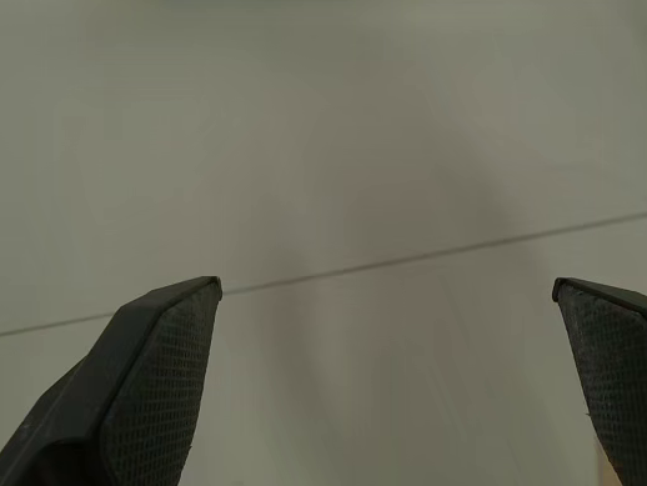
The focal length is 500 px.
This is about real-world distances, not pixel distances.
The distance separating the spot at pixel 613,320 and the spot at pixel 76,324 is roughly 7.1 in.
The depth at the spot at pixel 76,324 is 7.4 in.
In camera coordinates, the spot at pixel 395,312 has a depth of 7.1 in.
Measured in 3D, the distance from the spot at pixel 492,194 to the spot at pixel 635,345 is 5.4 in.
The camera sees the spot at pixel 607,310 at a depth of 3.2 in.
The estimated depth of the spot at pixel 635,345 from the camera is 2.9 in.
The distance from the camera to the spot at pixel 613,320 is 3.1 in.
Out of the spot at pixel 171,369 and the spot at pixel 492,194, closest to the camera is the spot at pixel 171,369.
